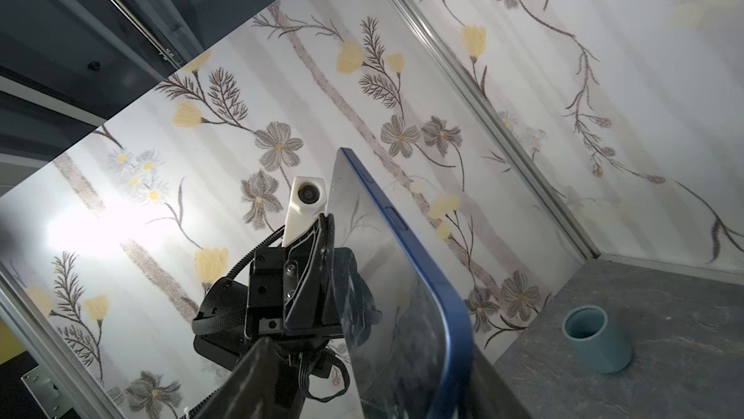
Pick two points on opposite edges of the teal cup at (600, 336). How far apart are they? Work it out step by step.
True size ≈ 7.6 cm
Edge pixels: (579, 355), (615, 324)
Size in the image = √((615 - 579)² + (355 - 324)²) = 48 px
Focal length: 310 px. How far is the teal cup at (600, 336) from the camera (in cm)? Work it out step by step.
Depth = focal length × true size / size in the image = 310 × 7.6 / 48 = 49.1 cm
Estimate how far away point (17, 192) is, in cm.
64.2
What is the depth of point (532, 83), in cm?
65.0
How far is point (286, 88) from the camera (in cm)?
74.1
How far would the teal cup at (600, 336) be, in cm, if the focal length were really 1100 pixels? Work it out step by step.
Depth = focal length × true size / size in the image = 1100 × 7.6 / 48 = 174.2 cm
